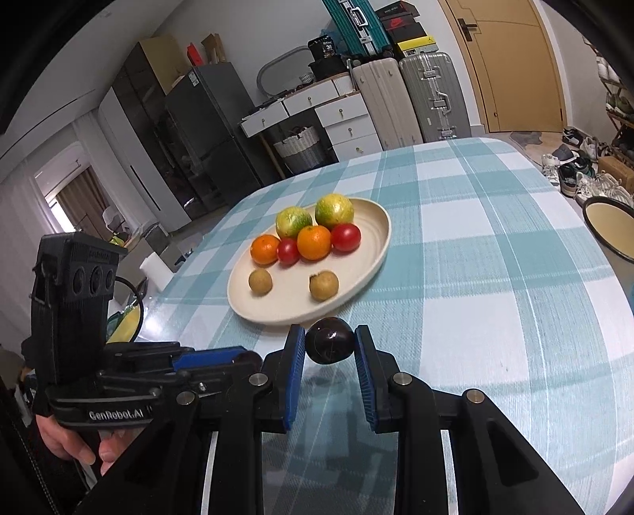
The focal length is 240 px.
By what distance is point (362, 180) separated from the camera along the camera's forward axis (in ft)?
1.30

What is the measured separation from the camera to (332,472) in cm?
10.3

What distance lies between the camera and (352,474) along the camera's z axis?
0.10m

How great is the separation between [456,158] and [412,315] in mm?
307

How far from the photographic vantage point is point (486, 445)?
0.04m

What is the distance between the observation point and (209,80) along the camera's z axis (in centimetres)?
141.8

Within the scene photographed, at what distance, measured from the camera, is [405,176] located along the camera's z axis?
333mm

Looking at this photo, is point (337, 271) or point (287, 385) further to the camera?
point (337, 271)

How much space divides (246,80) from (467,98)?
2.08 meters

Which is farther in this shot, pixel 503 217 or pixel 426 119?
pixel 426 119

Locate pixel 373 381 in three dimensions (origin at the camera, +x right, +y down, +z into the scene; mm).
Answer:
(14, 34, 71)

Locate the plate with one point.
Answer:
[379,245]

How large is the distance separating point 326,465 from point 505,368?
0.12m

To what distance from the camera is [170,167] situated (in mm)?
2150

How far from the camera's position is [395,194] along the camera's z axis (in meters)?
0.30

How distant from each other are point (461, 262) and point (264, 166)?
2173 mm

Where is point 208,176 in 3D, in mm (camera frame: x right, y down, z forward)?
(-1241, -1007, 2152)

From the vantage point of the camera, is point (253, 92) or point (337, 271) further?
point (253, 92)
